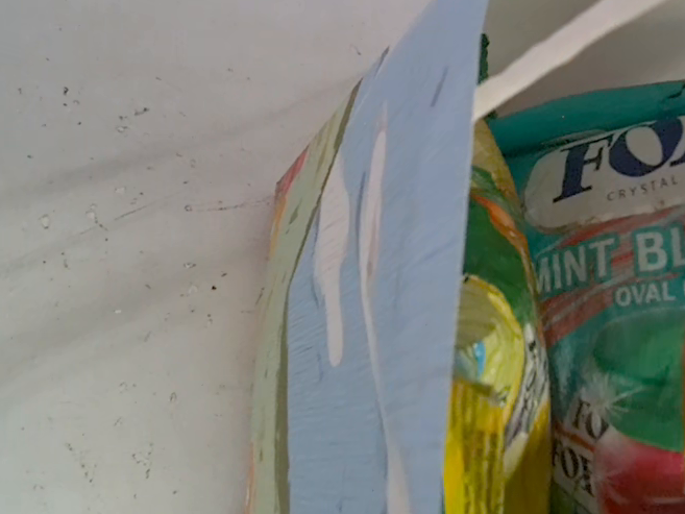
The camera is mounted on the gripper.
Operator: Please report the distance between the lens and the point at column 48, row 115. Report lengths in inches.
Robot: 14.0 inches
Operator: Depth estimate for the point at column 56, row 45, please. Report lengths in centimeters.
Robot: 36.5 centimeters
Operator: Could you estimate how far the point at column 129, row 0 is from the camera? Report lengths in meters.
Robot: 0.380 meters
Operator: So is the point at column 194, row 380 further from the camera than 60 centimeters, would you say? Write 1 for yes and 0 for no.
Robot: 0
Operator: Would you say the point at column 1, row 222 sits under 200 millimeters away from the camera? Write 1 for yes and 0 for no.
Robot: 0
